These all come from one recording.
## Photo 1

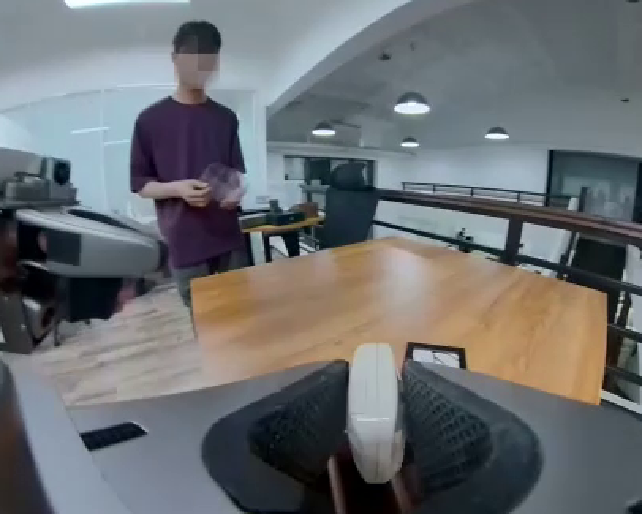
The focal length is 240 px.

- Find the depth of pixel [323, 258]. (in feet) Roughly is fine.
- Roughly 3 feet.
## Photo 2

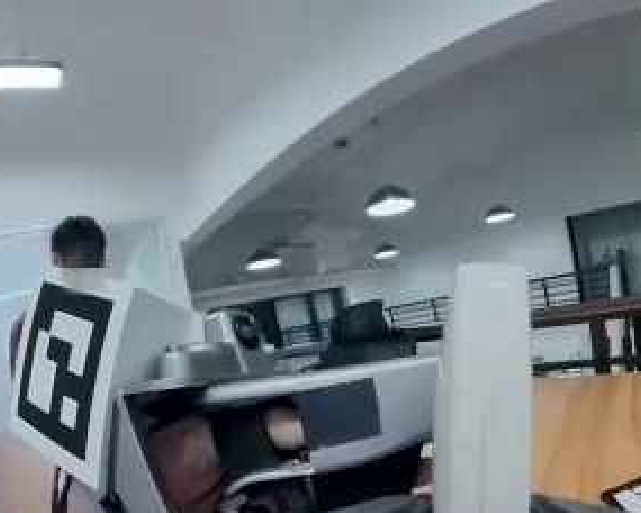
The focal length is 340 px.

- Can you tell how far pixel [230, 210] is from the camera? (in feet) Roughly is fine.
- Roughly 10 feet.
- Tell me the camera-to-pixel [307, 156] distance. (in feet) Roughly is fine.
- Roughly 8 feet.
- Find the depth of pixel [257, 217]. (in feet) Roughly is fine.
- Roughly 21 feet.
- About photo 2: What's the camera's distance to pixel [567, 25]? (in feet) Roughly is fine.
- Roughly 4 feet.
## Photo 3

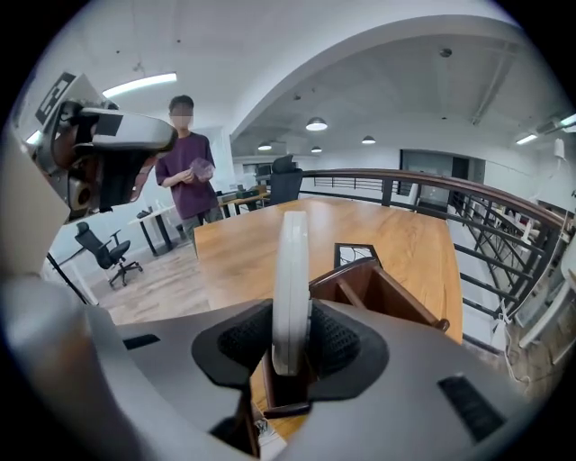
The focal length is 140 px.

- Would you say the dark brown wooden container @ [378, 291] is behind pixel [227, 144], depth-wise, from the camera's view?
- No.
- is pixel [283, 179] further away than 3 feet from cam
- Yes.
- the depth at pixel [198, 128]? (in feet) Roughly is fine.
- Roughly 8 feet.
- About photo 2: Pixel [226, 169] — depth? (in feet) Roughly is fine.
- Roughly 10 feet.
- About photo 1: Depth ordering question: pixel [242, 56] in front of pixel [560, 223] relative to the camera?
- No.
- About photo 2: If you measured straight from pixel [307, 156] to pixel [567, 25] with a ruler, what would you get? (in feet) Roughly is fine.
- Roughly 5 feet.
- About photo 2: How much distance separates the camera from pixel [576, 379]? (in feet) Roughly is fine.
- Roughly 3 feet.
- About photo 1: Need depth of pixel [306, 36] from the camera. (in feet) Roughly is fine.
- Roughly 7 feet.
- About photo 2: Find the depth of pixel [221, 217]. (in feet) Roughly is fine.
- Roughly 11 feet.
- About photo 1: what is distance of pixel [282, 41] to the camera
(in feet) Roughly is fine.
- Roughly 8 feet.
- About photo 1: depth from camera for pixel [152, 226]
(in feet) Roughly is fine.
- Roughly 10 feet.
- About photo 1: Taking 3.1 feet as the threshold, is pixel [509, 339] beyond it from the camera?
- No.
